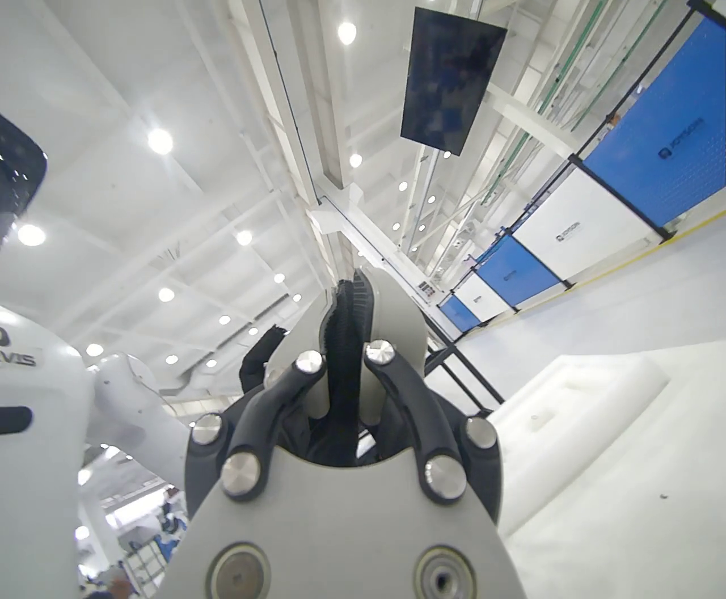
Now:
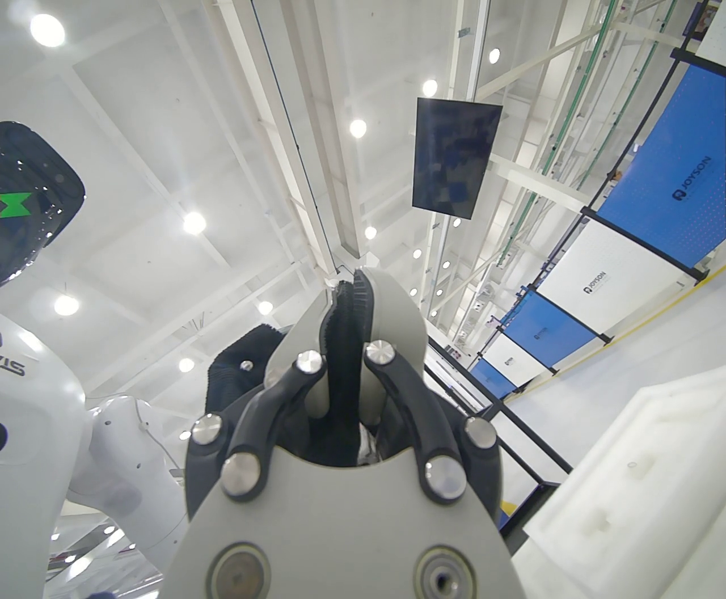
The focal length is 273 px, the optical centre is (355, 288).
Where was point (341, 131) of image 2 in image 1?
[327, 35]
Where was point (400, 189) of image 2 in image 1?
[390, 111]
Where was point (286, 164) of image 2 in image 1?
[261, 75]
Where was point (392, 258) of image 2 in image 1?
[377, 190]
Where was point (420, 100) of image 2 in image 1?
[418, 10]
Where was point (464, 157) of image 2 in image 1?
[462, 80]
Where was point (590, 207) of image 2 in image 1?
[578, 155]
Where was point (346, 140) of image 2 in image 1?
[332, 47]
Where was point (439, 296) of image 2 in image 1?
[421, 232]
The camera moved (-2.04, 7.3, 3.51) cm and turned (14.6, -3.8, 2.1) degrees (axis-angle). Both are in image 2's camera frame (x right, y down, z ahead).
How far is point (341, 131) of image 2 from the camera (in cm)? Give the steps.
In image 1: (327, 35)
Lens distortion: too large to triangulate
Depth ≈ 374.3 cm
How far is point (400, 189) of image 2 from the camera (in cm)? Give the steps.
In image 1: (390, 111)
Lens distortion: small
Corrected for the turn = (390, 111) rotated by (-14.6, 3.8, -2.1) degrees = (399, 195)
Parallax in y = 195 - 189 = 6 px, too small to triangulate
Depth ≈ 535.9 cm
